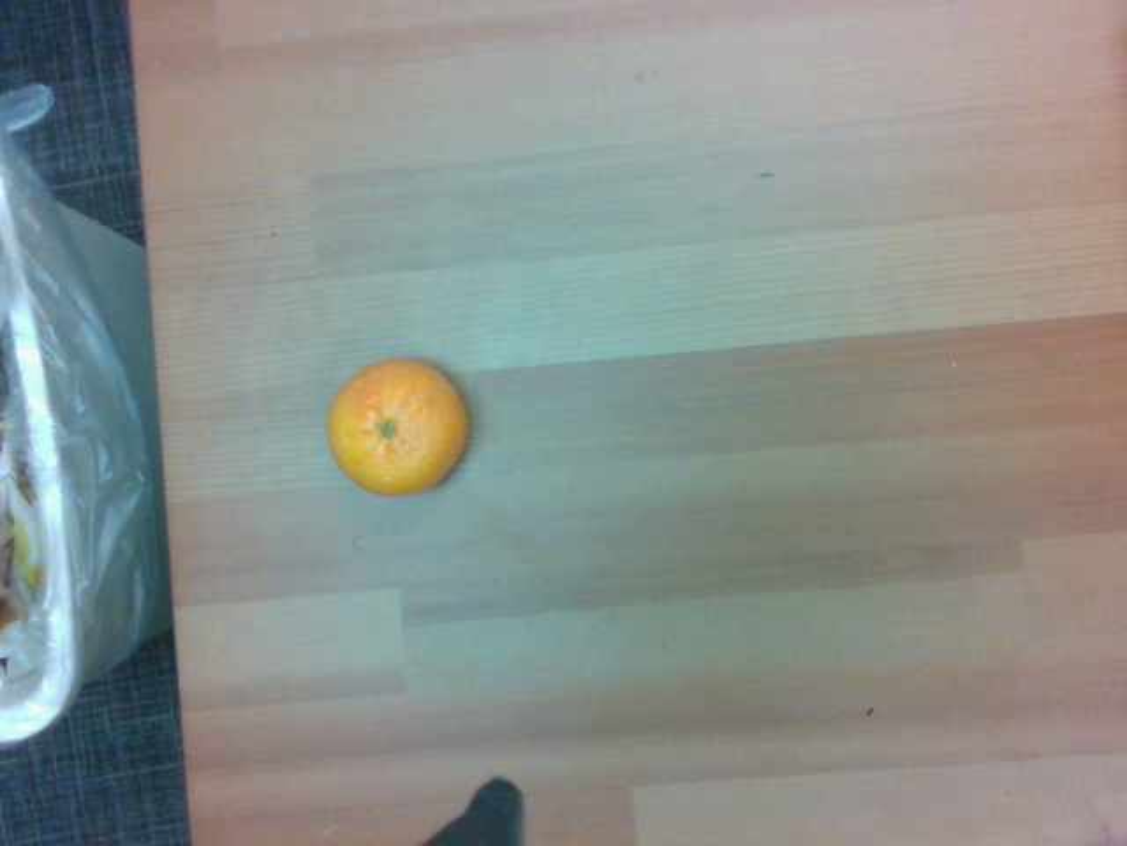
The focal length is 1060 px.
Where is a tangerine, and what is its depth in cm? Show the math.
Location: (397, 415)
Endpoints: (347, 476), (444, 379)
Apparent span = √((444 − 347)² + (476 − 379)²) = 137 px
Physical span ≈ 5.1 cm
Distance from the camera = focal length × physical span / apparent span = 1060 × 5.1 / 137 = 39.5 cm
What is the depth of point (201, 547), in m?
0.430
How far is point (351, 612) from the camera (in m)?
0.427
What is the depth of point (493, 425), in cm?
42.7
